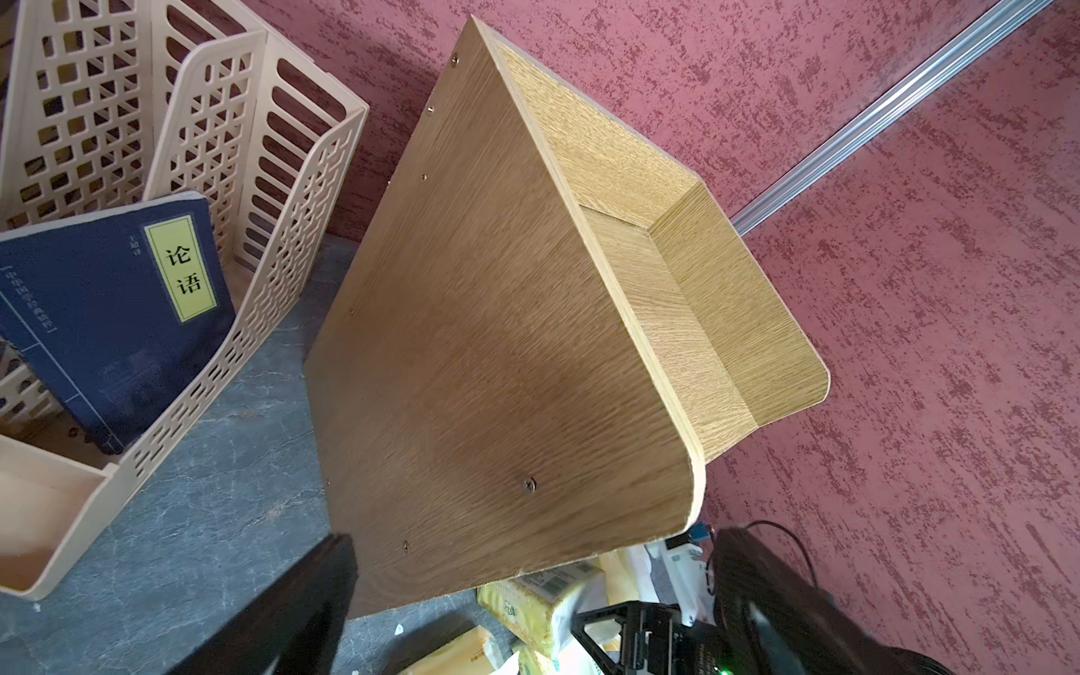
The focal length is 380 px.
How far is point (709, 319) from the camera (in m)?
0.423
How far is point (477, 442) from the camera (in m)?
0.217
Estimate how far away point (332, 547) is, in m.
0.086
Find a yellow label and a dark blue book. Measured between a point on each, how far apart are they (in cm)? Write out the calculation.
Yellow label: at (180, 270), depth ≈ 31.4 cm
Dark blue book: at (99, 338), depth ≈ 28.2 cm
Offset in the image plane ≈ 6.1 cm
Depth offset = 31.4 - 28.2 = 3.2 cm
Straight-line distance = sqrt(offset in the image plane^2 + depth offset^2) = sqrt(6.1^2 + 3.2^2) = 6.9 cm
